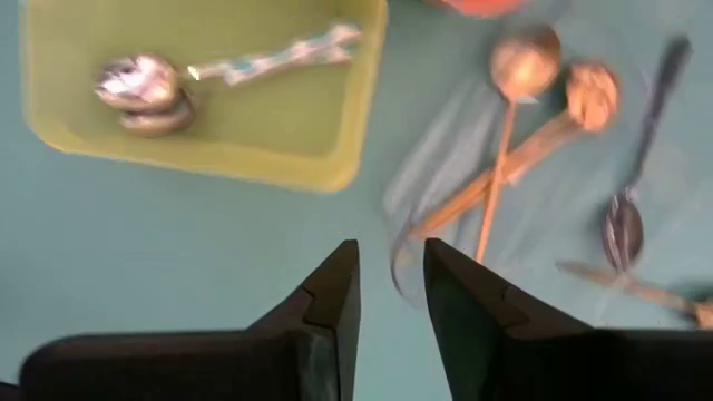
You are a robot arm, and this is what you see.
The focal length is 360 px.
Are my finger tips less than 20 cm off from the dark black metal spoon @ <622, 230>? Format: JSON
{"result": false}
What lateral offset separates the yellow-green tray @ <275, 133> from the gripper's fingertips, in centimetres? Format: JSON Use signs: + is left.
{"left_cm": 7.0}
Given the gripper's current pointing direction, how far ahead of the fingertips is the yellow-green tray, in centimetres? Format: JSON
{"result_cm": 17.5}
